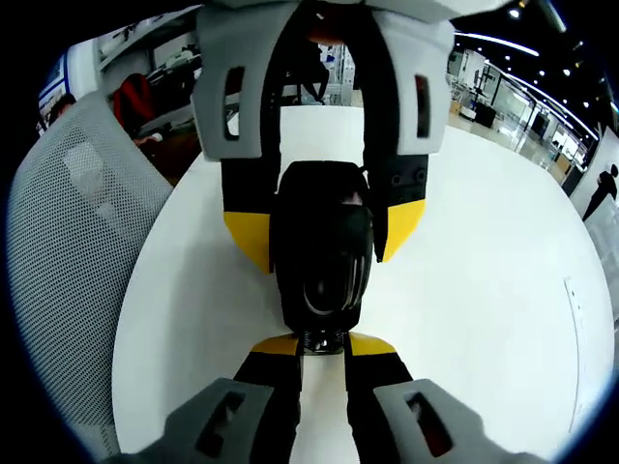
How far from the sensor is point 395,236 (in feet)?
0.34

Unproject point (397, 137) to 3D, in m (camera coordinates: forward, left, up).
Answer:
(0.071, -0.032, 0.040)

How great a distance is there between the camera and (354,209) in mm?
87

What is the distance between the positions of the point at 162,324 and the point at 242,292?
0.08m

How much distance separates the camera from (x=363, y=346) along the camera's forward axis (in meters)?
0.09

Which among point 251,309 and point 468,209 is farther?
point 468,209

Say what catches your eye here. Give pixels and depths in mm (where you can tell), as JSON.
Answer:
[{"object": "grey mesh chair", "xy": [67, 251]}, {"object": "case", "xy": [322, 251], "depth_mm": 87}]

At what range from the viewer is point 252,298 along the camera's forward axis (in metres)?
0.14

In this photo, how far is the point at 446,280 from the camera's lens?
0.489ft

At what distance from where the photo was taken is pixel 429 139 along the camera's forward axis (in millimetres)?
71

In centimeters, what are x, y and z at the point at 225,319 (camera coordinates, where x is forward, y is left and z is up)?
(13.1, 6.7, -6.0)

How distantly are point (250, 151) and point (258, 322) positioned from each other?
11.2 centimetres

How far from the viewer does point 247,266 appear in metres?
0.16

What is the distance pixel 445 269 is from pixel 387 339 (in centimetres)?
8.6

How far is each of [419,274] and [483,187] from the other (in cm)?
23.3

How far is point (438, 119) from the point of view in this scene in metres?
0.06

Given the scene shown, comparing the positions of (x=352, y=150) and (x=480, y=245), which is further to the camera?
(x=352, y=150)

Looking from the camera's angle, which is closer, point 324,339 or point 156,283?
point 324,339
